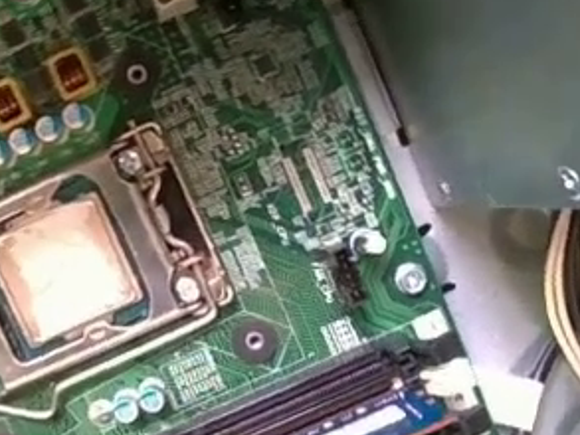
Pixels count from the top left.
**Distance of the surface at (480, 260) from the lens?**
About 22.5 centimeters.

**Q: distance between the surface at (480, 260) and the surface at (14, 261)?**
About 12.5 centimeters.

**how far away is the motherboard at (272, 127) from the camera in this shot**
About 20.6 centimeters.

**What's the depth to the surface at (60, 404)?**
About 19.8 centimeters.

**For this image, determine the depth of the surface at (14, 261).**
About 19.1 centimeters.

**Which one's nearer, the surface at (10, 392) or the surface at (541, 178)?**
The surface at (541, 178).

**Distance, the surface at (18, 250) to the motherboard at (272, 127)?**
About 7.2 centimeters.

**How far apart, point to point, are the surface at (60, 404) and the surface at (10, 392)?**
About 1.3 centimeters.

